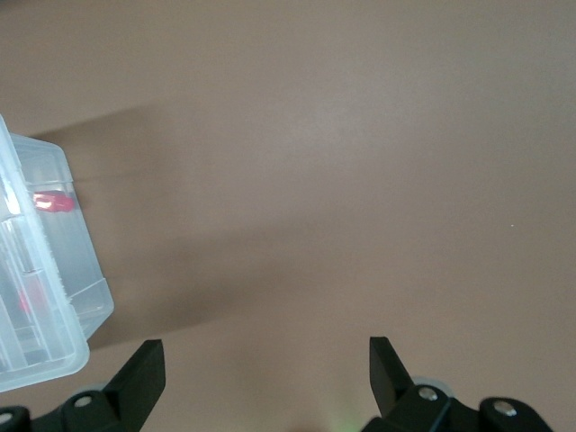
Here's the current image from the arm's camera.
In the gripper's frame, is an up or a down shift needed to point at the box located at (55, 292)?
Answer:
down
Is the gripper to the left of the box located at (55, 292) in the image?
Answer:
no
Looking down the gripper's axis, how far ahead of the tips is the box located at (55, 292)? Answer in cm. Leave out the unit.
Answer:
24.3
